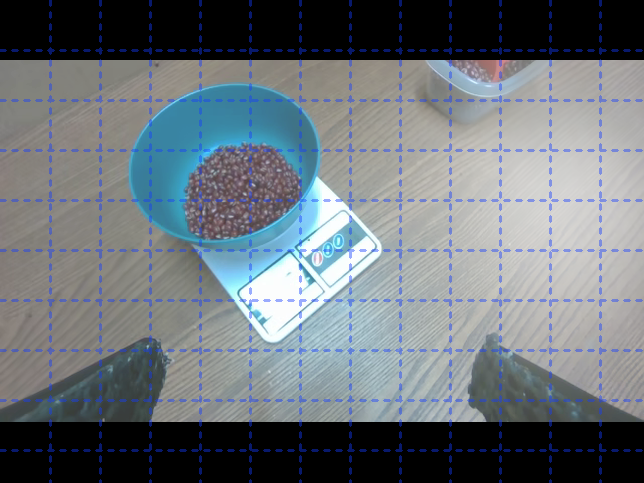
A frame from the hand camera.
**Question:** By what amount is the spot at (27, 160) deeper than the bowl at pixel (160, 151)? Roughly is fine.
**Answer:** The extra depth of the spot at (27, 160) over the bowl at pixel (160, 151) is 4 inches.

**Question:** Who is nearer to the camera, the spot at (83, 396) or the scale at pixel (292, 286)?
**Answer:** Looking at the spot at (83, 396) and the scale at pixel (292, 286), what sits nearer the lens is the spot at (83, 396).

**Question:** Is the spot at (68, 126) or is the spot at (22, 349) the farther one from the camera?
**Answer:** Between the spot at (68, 126) and the spot at (22, 349), the one lying at greater depth is the spot at (68, 126).

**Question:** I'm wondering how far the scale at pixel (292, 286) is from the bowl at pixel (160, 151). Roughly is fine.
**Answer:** A straight line from the bowl at pixel (160, 151) to the scale at pixel (292, 286) would be 7 inches long.

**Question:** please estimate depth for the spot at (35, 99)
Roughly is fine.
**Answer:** From the viewpoint of this photo, the spot at (35, 99) is 17 inches away.

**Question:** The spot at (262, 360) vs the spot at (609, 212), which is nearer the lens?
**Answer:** Comparing how far the spot at (262, 360) and the spot at (609, 212) are from the camera, the nearer is the spot at (262, 360).

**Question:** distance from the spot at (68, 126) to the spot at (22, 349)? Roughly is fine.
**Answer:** Between the spot at (68, 126) and the spot at (22, 349), the distance is 11 inches.

